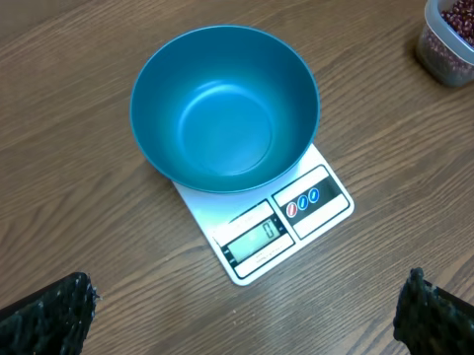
How long is a straight line from the fingertips to the blue bowl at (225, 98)? Roughly is fine.
Around 29cm, I'd say.
How long is a straight line from the fingertips to the white scale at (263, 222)? Roughly is fine.
Around 24cm, I'd say.
